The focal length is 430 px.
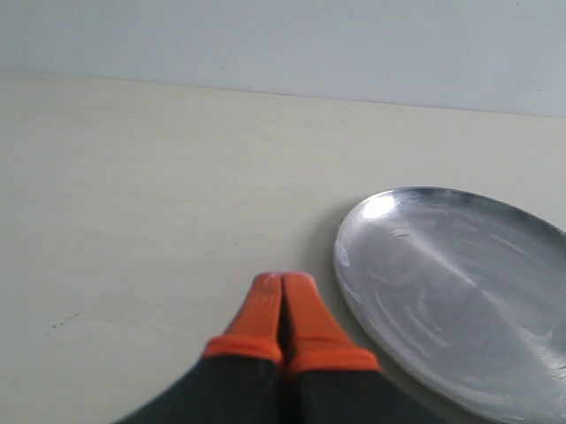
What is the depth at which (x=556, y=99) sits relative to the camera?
2.245 feet

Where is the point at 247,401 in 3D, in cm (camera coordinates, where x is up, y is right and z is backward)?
(-3.0, -0.5, -6.3)

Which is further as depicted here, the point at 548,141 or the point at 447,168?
the point at 548,141

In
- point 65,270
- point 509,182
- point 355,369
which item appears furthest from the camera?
point 509,182

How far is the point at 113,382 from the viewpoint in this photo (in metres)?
0.271

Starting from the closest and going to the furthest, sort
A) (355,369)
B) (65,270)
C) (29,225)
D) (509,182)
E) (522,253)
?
1. (355,369)
2. (65,270)
3. (29,225)
4. (522,253)
5. (509,182)

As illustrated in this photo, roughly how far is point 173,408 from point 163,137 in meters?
0.482

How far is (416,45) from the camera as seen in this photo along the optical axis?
0.624 metres

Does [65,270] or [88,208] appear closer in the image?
[65,270]

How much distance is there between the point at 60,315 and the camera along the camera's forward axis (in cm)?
30.5

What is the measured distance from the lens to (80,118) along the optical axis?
1.734 feet

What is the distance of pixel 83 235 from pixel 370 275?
0.800 feet

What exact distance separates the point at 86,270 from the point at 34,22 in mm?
419

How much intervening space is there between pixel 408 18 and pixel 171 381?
0.541 meters

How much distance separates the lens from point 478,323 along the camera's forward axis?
1.118ft

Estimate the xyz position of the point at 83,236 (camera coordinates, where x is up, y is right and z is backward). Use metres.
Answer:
(-0.037, -0.166, -0.369)

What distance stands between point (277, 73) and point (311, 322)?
58.8 centimetres

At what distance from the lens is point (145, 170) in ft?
1.504

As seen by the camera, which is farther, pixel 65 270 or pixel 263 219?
pixel 263 219

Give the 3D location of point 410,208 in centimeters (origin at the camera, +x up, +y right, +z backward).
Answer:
(-1.7, 13.2, -44.2)

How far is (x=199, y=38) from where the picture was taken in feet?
1.992

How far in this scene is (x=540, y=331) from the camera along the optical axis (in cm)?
34.1

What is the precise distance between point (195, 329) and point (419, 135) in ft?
1.382
